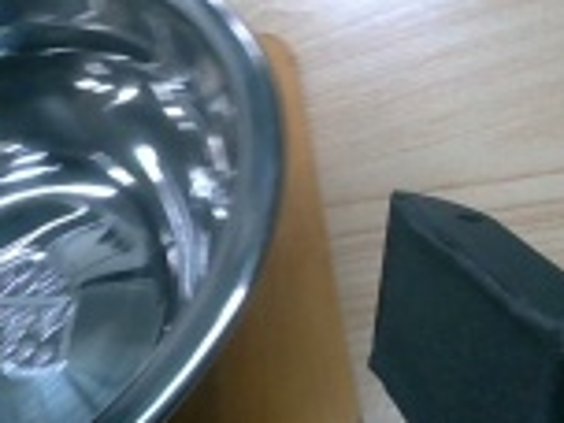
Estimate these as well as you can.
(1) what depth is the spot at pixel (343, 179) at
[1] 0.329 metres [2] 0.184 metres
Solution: [2]
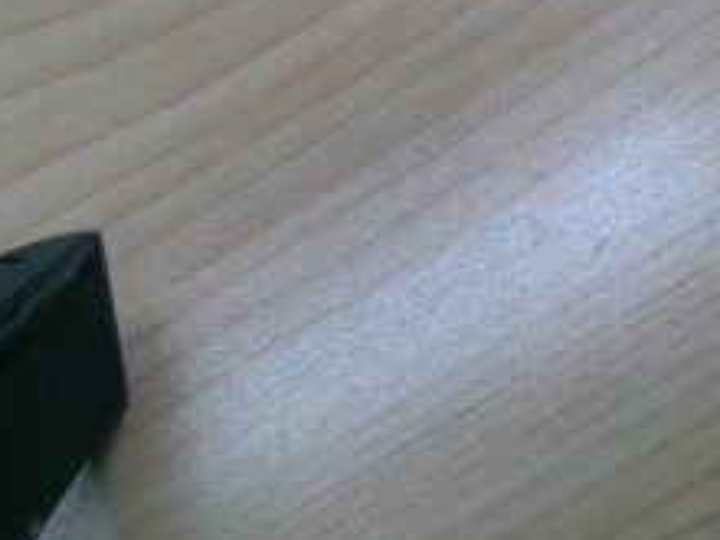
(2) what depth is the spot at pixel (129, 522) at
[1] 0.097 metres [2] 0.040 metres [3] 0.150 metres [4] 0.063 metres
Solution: [1]
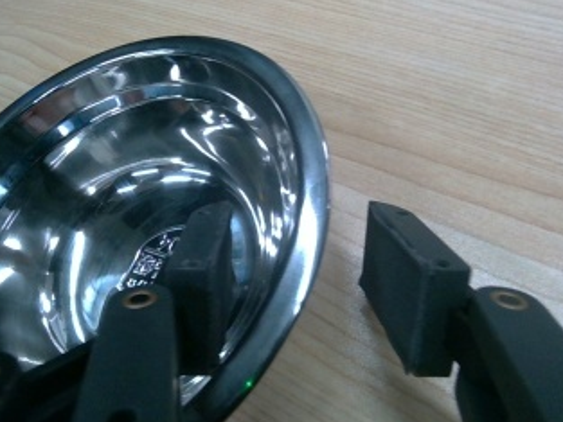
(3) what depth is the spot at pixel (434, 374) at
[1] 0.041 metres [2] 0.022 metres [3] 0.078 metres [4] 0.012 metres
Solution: [3]
